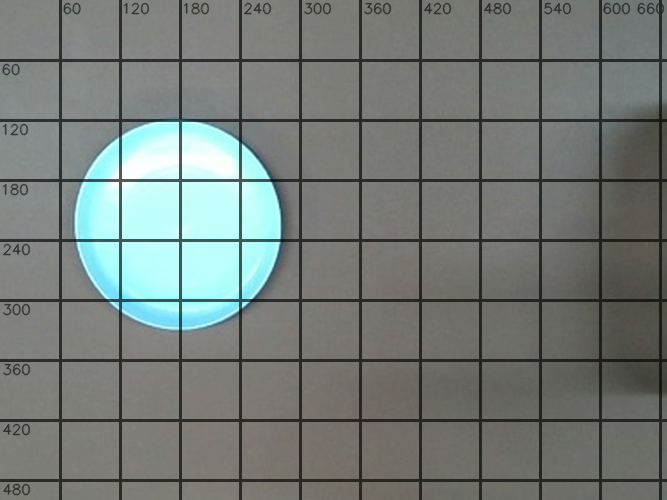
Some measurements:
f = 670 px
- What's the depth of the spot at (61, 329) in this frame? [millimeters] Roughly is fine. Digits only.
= 609
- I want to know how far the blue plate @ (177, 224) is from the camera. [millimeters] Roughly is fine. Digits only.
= 601
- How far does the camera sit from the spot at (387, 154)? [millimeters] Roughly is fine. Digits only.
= 611
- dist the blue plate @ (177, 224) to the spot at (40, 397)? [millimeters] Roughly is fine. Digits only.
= 217
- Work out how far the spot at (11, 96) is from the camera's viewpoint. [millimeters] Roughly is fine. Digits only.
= 593
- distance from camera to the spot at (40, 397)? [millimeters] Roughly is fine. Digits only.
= 613
